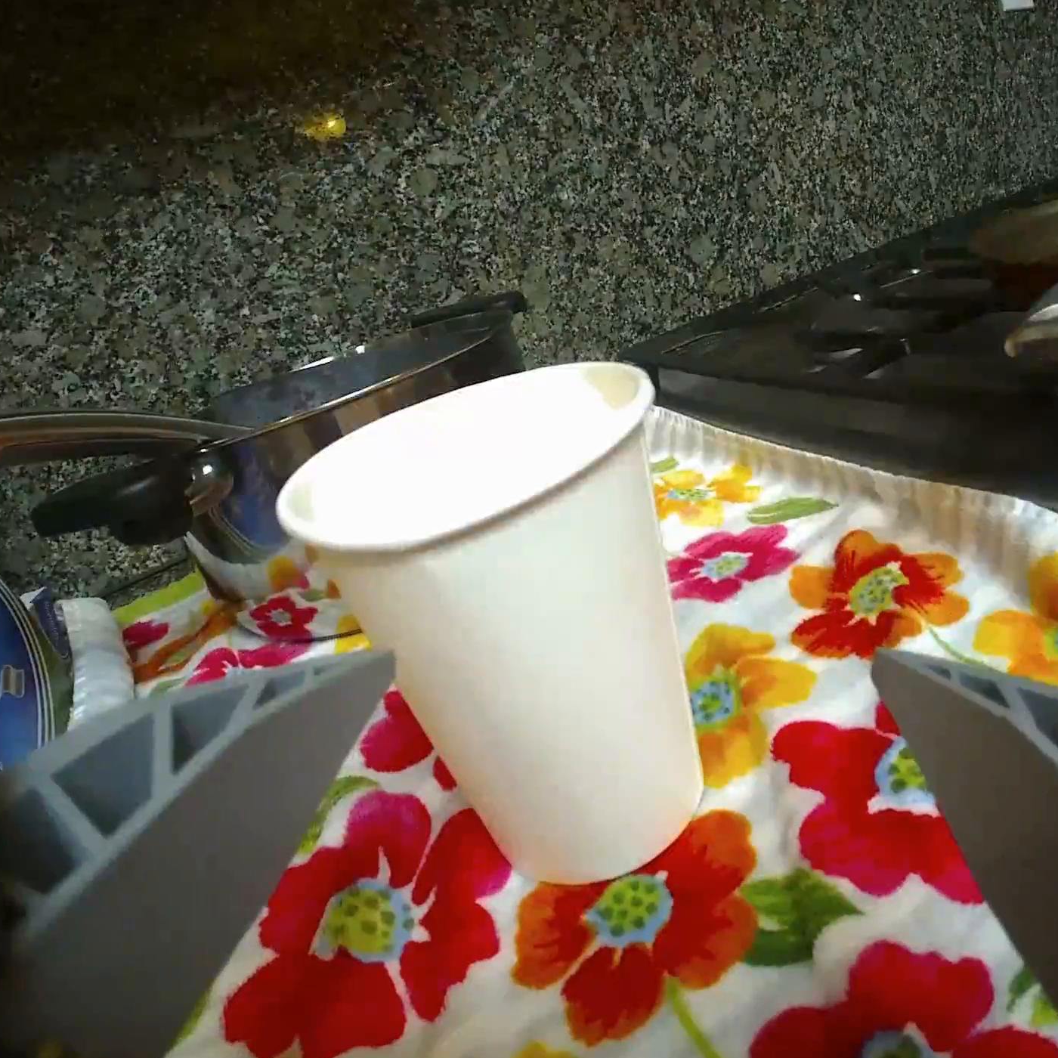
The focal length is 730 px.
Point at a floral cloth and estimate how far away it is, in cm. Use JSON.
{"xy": [795, 1013], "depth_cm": 12.5}
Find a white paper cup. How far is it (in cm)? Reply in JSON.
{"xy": [480, 524], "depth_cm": 12.1}
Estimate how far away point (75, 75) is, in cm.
42.7
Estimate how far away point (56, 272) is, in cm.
44.6
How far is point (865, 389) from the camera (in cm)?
37.3
